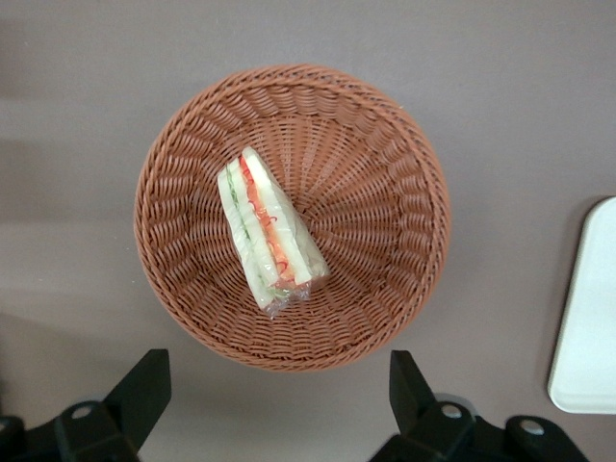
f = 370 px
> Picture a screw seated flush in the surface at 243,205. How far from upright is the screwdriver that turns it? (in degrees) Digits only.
47
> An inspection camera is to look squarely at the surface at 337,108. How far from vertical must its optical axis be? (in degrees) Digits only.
66
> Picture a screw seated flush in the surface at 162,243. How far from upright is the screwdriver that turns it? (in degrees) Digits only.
60
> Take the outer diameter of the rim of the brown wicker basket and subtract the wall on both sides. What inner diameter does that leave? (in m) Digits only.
0.272
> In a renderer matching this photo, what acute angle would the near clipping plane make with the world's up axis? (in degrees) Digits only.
76
